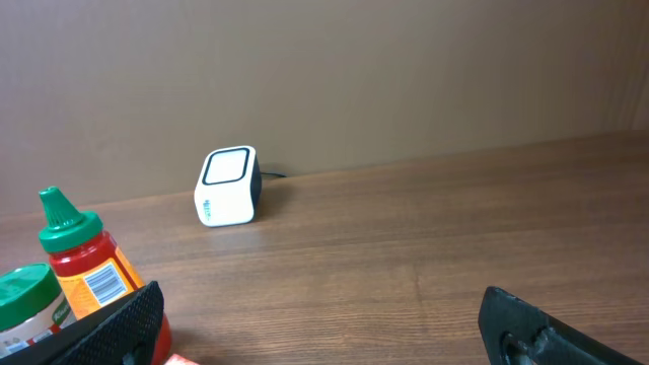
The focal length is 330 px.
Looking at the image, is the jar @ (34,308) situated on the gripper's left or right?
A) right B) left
B)
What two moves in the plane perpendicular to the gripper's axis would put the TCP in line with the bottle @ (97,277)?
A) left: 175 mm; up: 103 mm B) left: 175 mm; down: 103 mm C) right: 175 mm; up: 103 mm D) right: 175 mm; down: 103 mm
B)
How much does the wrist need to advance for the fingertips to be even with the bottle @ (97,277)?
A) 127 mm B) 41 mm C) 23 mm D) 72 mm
A)
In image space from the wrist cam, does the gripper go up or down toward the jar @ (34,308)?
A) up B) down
B)
